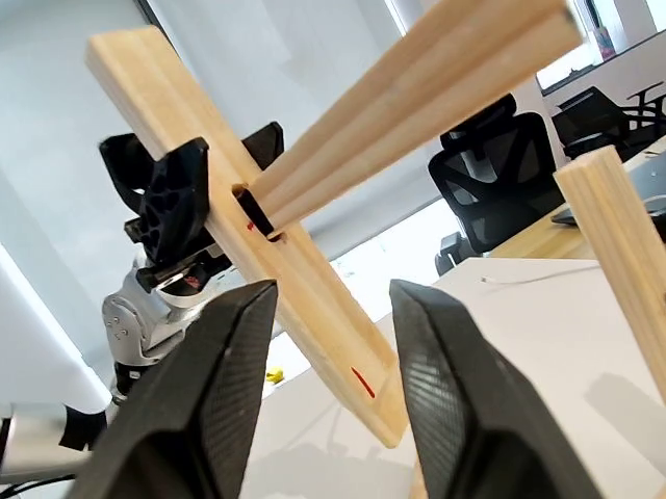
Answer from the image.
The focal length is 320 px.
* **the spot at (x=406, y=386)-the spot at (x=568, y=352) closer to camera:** spot at (x=406, y=386)
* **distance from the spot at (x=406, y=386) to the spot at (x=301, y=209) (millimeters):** 110
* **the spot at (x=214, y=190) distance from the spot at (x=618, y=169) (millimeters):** 194
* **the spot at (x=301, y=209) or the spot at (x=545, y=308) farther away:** spot at (x=545, y=308)
